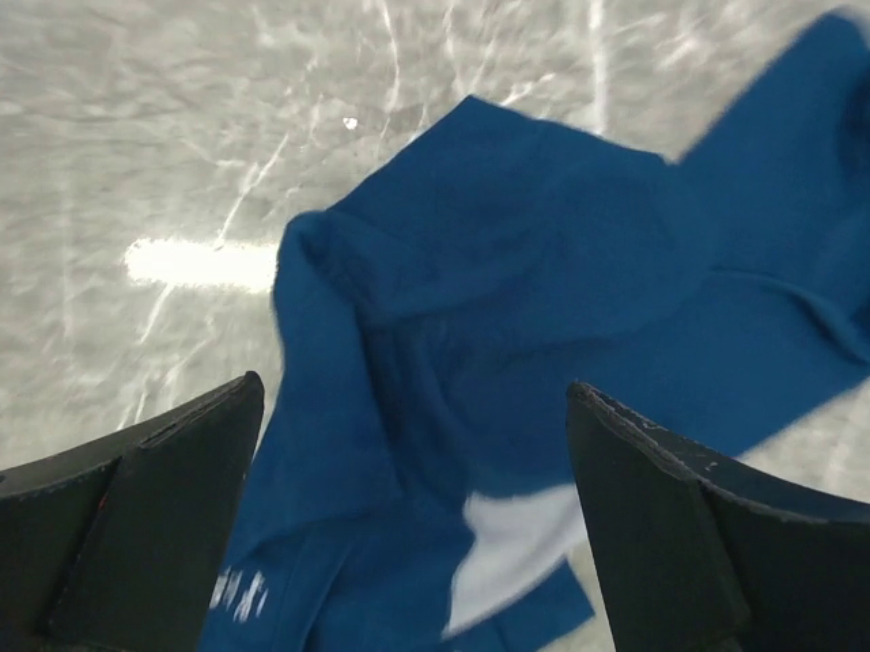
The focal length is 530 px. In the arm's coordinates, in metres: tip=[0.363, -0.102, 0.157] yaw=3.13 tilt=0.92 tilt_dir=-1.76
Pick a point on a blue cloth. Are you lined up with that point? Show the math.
Blue cloth: pixel (524, 257)
Going straight down, the gripper lands at: (369, 366)
Error right in the image ~ 0.084 m
Error up in the image ~ 0.060 m
Image right, in the arm's axes = (cos(yaw), sin(yaw)) = (cos(3.13), sin(3.13)) = (-1.000, 0.012)
Image up, in the arm's axes = (-sin(yaw), cos(yaw)) = (-0.012, -1.000)
Move = error right * image right + error up * image up = 0.084 * (-1.000, 0.012) + 0.060 * (-0.012, -1.000) = (-0.085, -0.059) m
Goal = tip + move = (0.363, -0.102) + (-0.085, -0.059) = (0.278, -0.161) m
Length of the move = sqrt((-0.085)**2 + (-0.059)**2) = 0.103 m
Lined up (within 0.02 m)? 0.103 >= 0.02, so no
